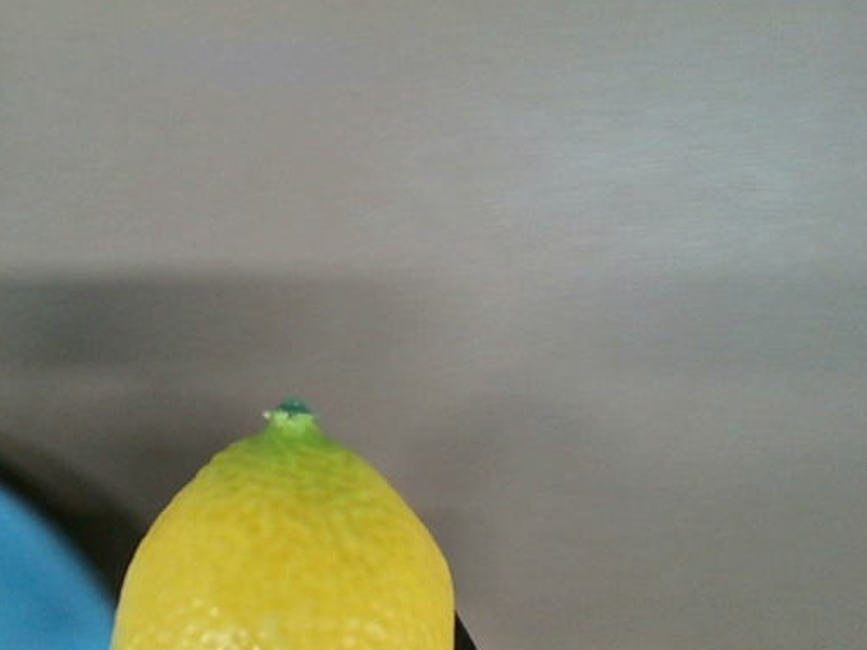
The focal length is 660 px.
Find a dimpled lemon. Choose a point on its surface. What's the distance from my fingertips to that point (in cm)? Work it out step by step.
Where the fingertips would meet: at (307, 618), depth ≈ 16.4 cm
Dimpled lemon: at (284, 638), depth ≈ 9.4 cm
Forward = object depth - fingertip depth = 9.4 - 16.4 = -7.0 cm
Right of the fingertips ≈ 0.1 cm
Down from the fingertips ≈ -2.2 cm
Total distance = √(forward² + right² + down²) = √((-7.0)² + 0.1² + (-2.2)²) = 7.3 cm
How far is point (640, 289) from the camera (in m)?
0.201
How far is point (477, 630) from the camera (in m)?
0.226
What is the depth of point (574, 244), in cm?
19.9
